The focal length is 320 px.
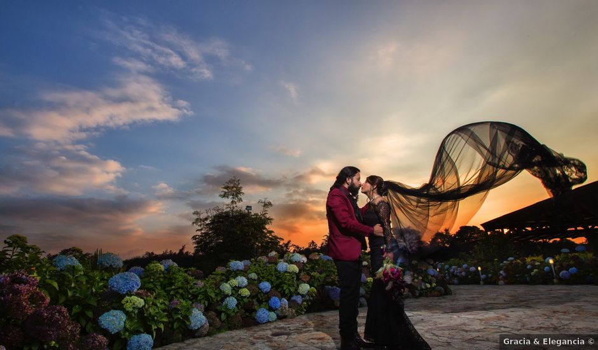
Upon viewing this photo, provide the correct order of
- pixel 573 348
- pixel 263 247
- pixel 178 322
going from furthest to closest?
1. pixel 263 247
2. pixel 178 322
3. pixel 573 348

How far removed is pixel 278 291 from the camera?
6332 mm

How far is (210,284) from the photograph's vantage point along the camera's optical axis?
543 centimetres

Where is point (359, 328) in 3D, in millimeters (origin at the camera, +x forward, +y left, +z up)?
(4824, -906, -2282)

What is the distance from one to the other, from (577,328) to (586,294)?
3922 millimetres

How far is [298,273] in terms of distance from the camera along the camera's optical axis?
23.1ft

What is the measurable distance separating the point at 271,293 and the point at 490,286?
27.9 ft

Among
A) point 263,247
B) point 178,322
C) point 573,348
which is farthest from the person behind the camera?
point 263,247

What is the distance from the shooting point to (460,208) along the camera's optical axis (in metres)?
6.04

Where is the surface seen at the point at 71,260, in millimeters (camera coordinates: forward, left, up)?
(3650, 2567, -966)

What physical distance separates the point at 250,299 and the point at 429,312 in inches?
129

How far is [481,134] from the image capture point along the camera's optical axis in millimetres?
6203

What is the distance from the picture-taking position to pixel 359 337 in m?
3.82

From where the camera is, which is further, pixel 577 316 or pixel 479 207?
pixel 479 207

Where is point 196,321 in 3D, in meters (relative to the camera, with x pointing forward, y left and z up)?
(4.59, 1.45, -2.08)

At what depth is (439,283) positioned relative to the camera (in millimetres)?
8703

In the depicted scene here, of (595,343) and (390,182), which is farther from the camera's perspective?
(390,182)

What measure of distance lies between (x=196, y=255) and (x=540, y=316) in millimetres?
14525

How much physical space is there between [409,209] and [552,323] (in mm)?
2553

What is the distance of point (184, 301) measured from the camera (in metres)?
4.62

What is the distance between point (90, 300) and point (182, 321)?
4.48ft

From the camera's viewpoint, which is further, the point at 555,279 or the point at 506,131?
the point at 555,279

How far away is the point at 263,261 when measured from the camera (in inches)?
274
